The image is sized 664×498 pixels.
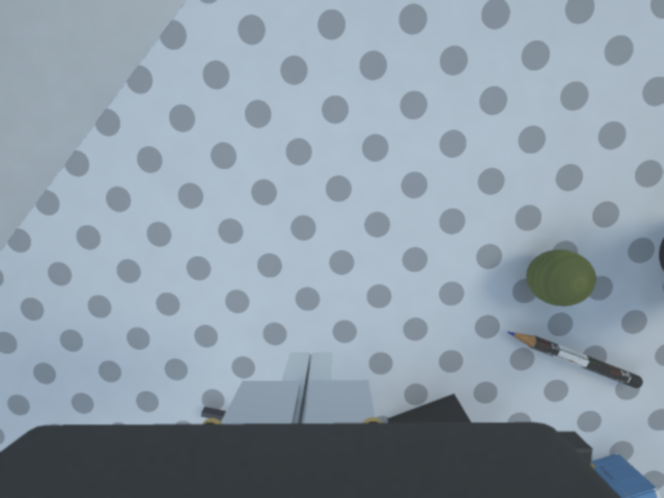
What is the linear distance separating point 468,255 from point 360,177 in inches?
4.00

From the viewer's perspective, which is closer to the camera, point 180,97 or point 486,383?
point 180,97

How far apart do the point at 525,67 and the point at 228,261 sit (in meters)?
0.257

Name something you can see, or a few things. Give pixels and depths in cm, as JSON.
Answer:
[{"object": "pencil", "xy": [580, 359], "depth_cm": 23.9}, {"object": "ball", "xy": [560, 277], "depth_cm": 20.3}]

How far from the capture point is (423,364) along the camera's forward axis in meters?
0.253

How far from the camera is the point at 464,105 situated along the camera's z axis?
0.224 meters

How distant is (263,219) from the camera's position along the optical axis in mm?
239

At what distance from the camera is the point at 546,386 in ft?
0.830

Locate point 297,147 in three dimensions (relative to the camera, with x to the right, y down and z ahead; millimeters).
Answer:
(-26, -75, 231)

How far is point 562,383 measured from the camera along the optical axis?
0.252 metres

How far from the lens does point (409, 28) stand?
8.55 inches

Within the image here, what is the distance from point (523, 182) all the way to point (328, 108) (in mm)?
153

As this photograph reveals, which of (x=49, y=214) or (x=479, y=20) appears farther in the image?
(x=49, y=214)

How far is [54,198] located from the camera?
241 millimetres

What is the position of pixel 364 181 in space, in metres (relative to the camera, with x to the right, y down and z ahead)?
(0.024, -0.051, 0.233)

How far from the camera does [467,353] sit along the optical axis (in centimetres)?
25.1

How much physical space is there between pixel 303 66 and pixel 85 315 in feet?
0.852
